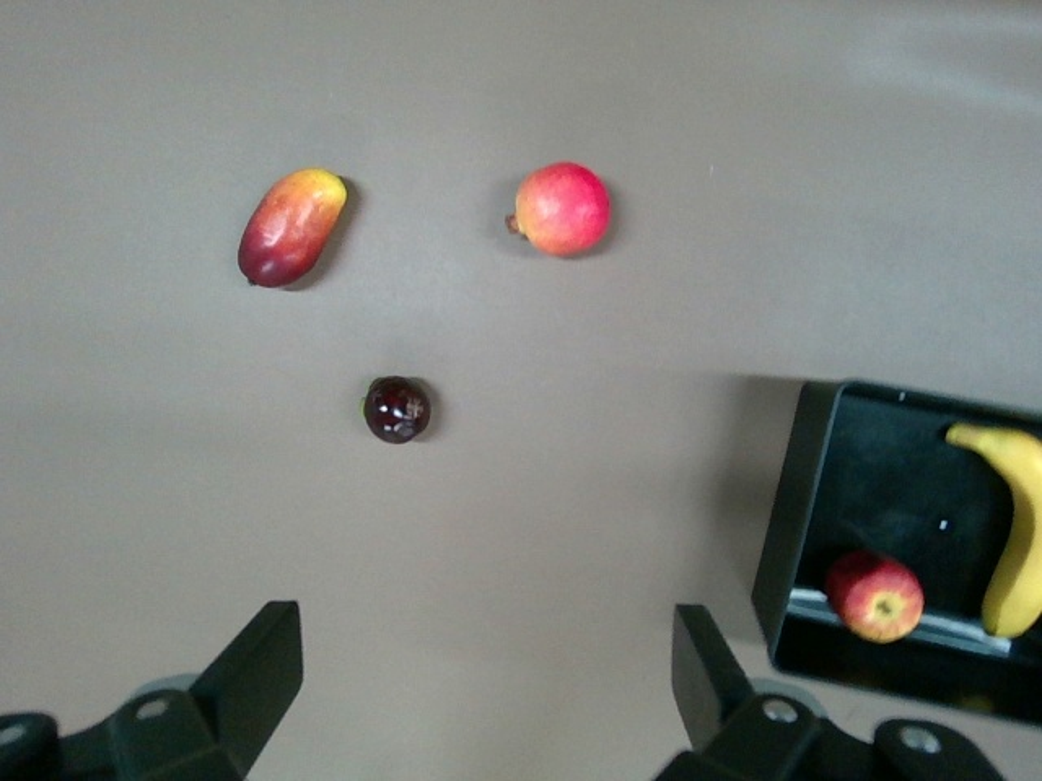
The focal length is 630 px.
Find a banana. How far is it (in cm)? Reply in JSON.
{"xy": [1011, 609], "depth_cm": 54.3}
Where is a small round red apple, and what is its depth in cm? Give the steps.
Pixel: (873, 593)
Endpoints: (850, 630), (896, 561)
Apparent size = √((896 − 850)² + (630 − 561)²) = 83 px
Physical size ≈ 7.0 cm
Distance from the camera = focal length × physical size / apparent size = 630 × 7.0 / 83 = 53.1 cm
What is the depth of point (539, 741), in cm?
63.7
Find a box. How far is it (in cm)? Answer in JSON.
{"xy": [873, 479], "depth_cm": 57.1}
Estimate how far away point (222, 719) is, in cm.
11.3
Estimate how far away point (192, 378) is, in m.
0.627
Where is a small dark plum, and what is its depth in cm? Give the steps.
Pixel: (396, 407)
Endpoints: (363, 410), (430, 410)
Apparent size = 430 − 363 = 67 px
Physical size ≈ 5.9 cm
Distance from the camera = focal length × physical size / apparent size = 630 × 5.9 / 67 = 55.5 cm
